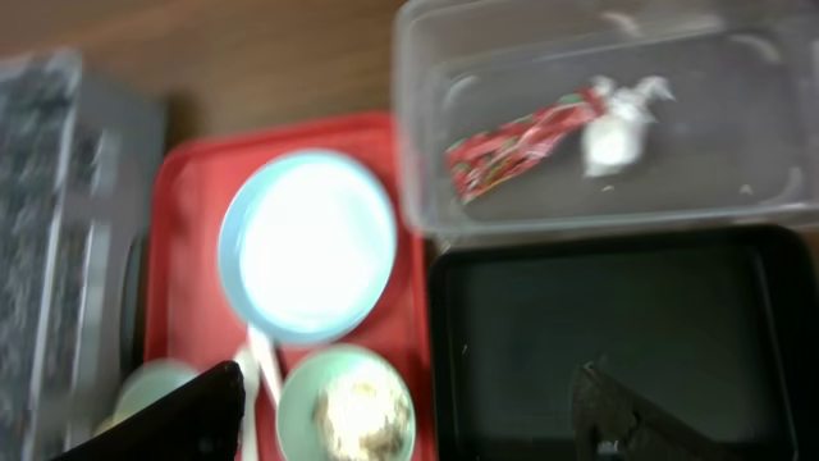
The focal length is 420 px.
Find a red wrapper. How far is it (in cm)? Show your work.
Position in the image: (520, 135)
Edges: (452, 177), (605, 100)
Size in pixels = √((605 - 452)² + (177 - 100)²) = 171 px
Physical size ≈ 13.9 cm
Distance = focal length × physical size / size in pixels = 420 × 13.9 / 171 = 34.1 cm
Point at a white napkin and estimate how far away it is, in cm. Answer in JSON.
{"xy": [618, 128], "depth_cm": 32.3}
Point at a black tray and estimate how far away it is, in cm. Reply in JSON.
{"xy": [614, 319], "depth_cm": 33.7}
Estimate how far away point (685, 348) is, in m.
0.32
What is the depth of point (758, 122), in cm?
33.1
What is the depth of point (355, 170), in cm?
39.1
